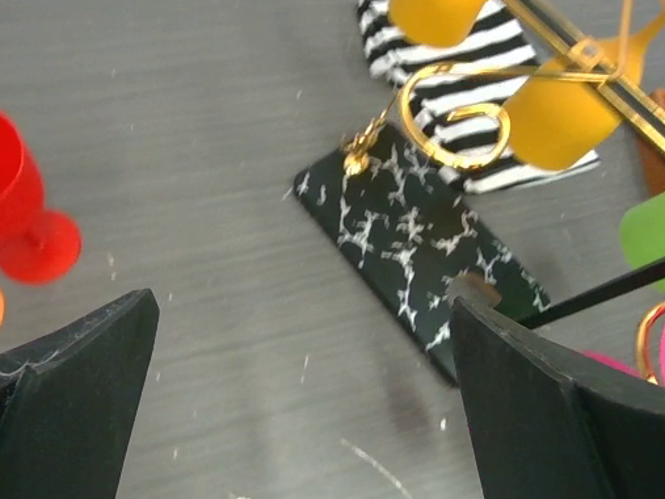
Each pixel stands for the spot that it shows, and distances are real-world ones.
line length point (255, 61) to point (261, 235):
21.6 cm
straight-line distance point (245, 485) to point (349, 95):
41.8 cm
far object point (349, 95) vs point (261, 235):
point (349, 95)
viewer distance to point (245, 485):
42.5 cm
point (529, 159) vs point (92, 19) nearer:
point (529, 159)
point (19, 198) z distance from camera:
32.7 cm
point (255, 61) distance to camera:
58.2 cm
